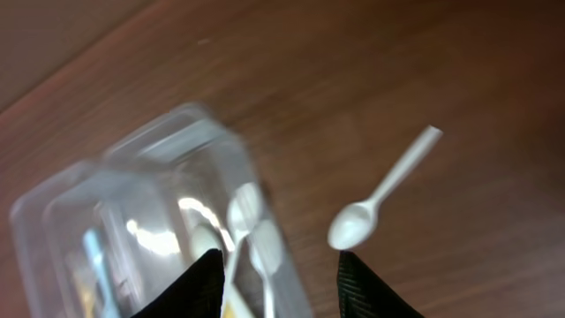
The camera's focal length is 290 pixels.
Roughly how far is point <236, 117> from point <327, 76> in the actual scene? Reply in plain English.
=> Estimated: 0.129 m.
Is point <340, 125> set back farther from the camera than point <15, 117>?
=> nope
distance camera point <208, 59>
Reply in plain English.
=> Maybe 0.402 m.
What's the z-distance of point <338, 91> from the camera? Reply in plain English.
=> Roughly 0.345 m.
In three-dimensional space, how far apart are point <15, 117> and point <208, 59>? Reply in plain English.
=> 0.384 m
